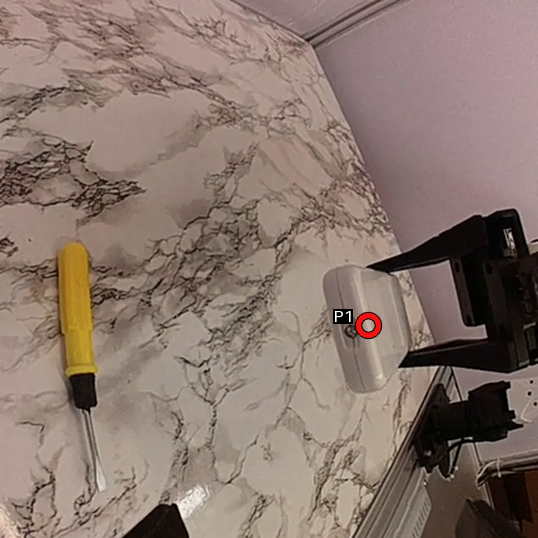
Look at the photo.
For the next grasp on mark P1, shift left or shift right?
right
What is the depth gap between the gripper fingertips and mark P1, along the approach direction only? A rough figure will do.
roughly 0.09 metres
